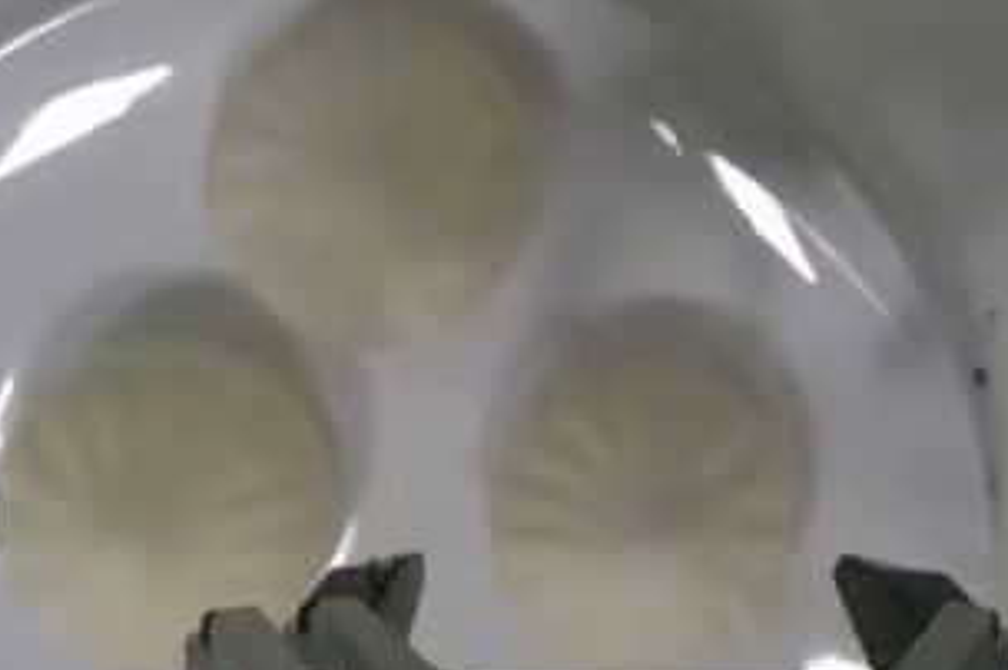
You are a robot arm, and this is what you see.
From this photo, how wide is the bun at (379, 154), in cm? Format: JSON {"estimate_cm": 7.9}
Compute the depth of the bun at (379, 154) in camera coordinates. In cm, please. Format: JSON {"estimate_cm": 26.4}
